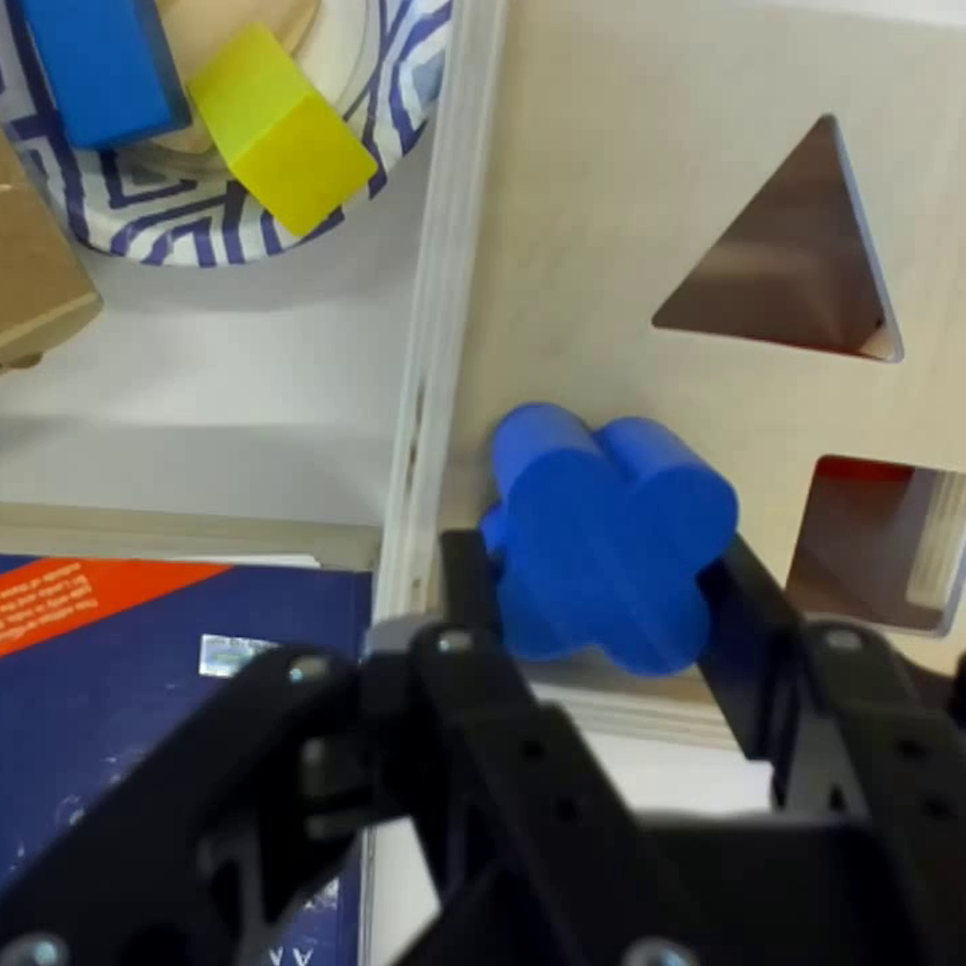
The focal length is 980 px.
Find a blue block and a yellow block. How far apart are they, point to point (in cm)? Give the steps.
Blue block: at (105, 55), depth ~ 26.8 cm
Yellow block: at (301, 163), depth ~ 25.4 cm
Gap across the image ~ 6.5 cm
Depth gap = 26.8 - 25.4 = 1.4 cm
Distance = sqrt(gap across the image**2 + depth gap**2) = sqrt(6.5**2 + 1.4**2) = 6.6 cm
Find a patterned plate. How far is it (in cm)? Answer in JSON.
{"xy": [158, 209], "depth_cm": 29.0}
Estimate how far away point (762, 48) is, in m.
0.175
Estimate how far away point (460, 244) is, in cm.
17.7
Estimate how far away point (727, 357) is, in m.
0.190
